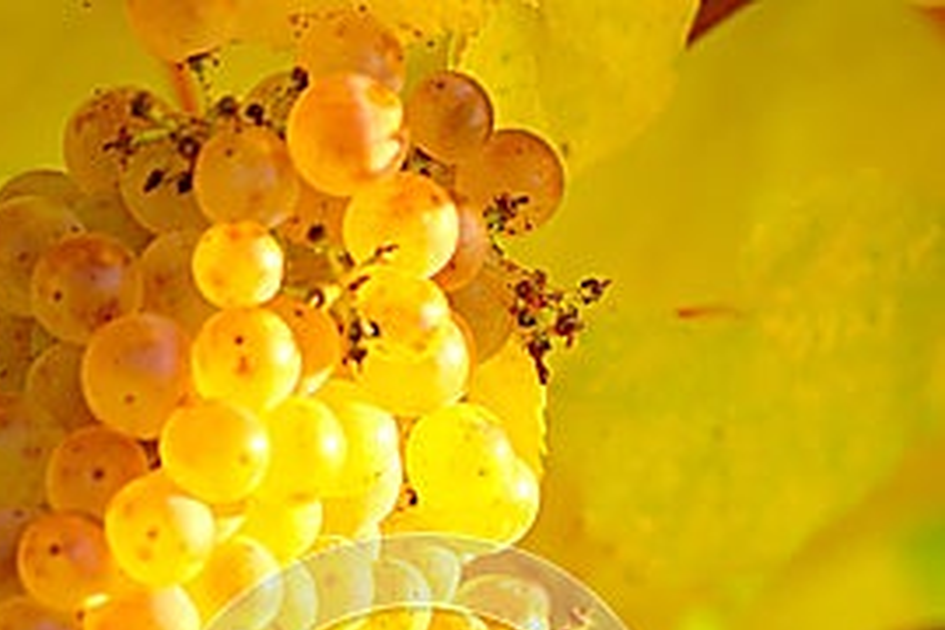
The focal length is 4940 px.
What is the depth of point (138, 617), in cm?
58.2
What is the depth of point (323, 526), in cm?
60.0
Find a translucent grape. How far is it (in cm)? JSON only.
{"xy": [134, 372], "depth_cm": 58.4}
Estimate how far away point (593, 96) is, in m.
0.692
